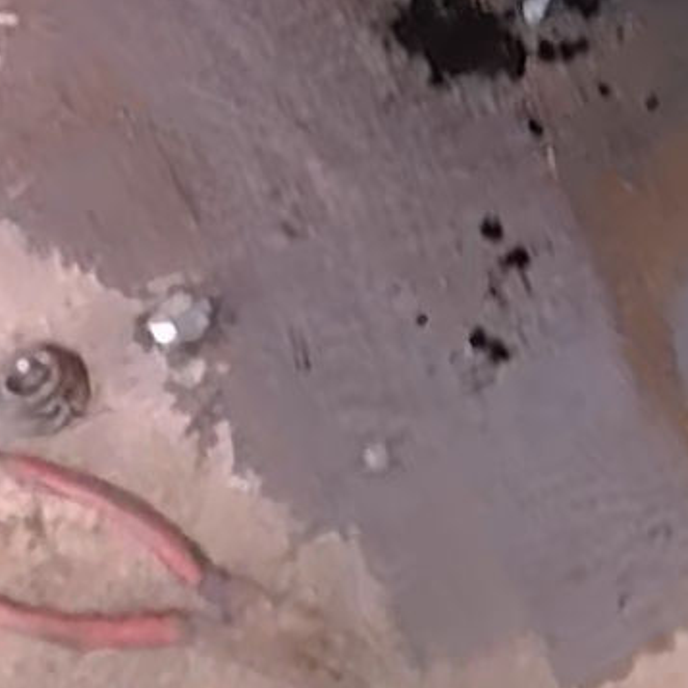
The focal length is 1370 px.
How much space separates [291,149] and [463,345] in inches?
5.06

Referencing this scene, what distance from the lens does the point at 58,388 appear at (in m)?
0.621

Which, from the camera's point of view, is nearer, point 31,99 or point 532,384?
point 532,384

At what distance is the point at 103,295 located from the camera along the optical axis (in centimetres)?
64.4

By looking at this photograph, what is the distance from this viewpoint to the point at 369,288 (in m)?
0.632

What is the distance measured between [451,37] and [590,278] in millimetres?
146

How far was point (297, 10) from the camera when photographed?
0.680m

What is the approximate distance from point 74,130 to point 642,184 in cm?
27.5

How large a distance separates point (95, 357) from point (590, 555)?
0.774 feet

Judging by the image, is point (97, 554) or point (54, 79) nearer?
point (97, 554)

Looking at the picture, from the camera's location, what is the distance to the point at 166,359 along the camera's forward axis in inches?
24.81

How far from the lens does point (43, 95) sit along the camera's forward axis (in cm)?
68.1

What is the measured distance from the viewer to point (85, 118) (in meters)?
0.670

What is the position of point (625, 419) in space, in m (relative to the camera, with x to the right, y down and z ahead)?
(0.123, 0.033, 0.597)

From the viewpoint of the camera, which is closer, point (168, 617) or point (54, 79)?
point (168, 617)

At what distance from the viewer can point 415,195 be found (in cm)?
64.5

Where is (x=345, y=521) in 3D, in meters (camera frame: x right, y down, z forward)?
(0.002, 0.075, 0.599)

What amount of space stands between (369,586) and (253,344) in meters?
0.121

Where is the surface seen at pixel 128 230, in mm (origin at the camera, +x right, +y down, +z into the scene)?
(-101, -54, 652)

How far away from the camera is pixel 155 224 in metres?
0.651

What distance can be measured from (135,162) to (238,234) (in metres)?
0.062
